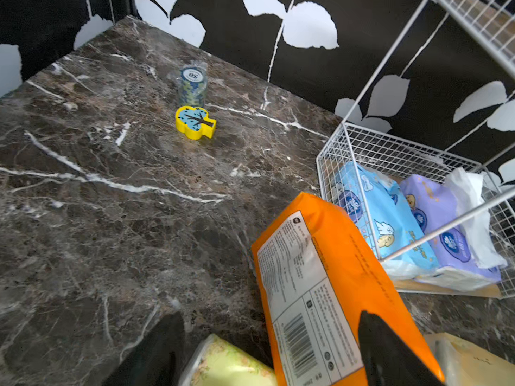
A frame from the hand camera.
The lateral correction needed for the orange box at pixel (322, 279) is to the right.
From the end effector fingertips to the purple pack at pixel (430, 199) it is 32 centimeters.
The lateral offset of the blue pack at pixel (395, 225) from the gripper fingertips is 15 centimeters right.
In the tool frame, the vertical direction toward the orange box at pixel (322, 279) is down.
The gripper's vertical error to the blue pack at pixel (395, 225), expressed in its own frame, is 8 centimeters down.
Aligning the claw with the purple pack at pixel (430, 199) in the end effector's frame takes 22 centimeters right and 7 centimeters down.
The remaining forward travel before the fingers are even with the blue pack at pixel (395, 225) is 18 centimeters.
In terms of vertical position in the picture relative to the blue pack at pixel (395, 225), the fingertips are further down.
